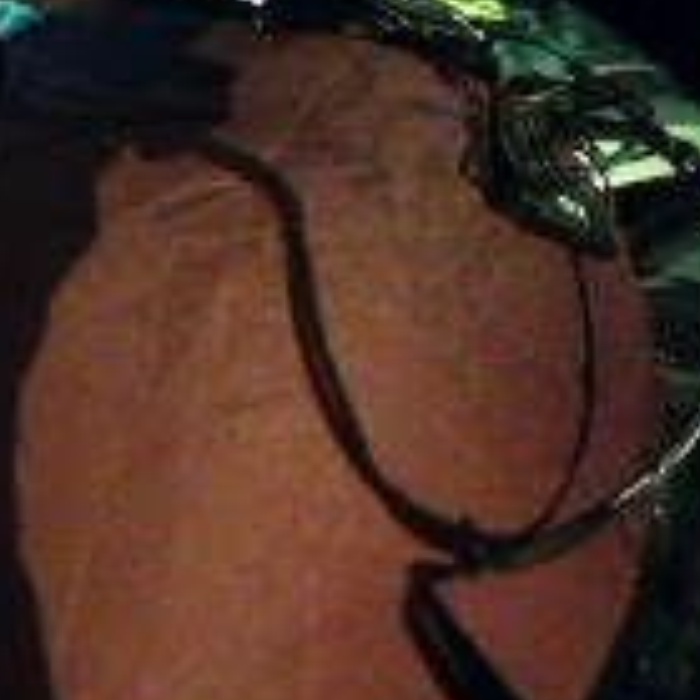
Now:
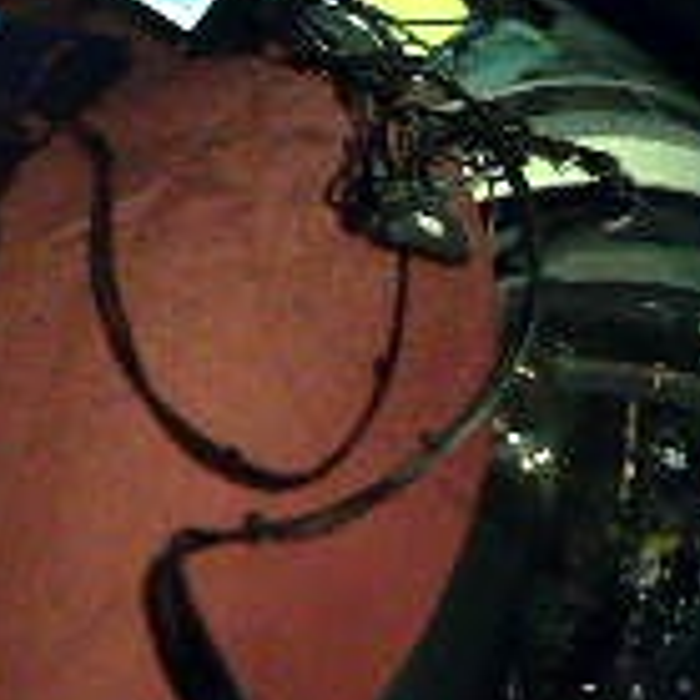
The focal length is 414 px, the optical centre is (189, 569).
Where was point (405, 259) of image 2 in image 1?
[562, 245]
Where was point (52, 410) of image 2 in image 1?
[169, 412]
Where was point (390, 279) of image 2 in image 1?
[554, 266]
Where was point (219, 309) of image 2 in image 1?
[376, 288]
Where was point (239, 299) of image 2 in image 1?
[398, 277]
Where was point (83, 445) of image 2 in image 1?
[210, 459]
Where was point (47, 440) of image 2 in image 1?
[163, 452]
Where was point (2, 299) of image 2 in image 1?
[98, 272]
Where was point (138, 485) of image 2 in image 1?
[283, 515]
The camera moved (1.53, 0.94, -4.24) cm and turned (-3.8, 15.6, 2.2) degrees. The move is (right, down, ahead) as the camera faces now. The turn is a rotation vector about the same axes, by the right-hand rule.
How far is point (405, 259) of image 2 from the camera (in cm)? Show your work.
Same point in image 1: (562, 245)
Lens distortion: too large to triangulate
Depth by eye ≈ 16.8 cm
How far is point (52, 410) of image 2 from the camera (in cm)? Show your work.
Same point in image 1: (169, 412)
Lens distortion: too large to triangulate
Depth by eye ≈ 15.2 cm
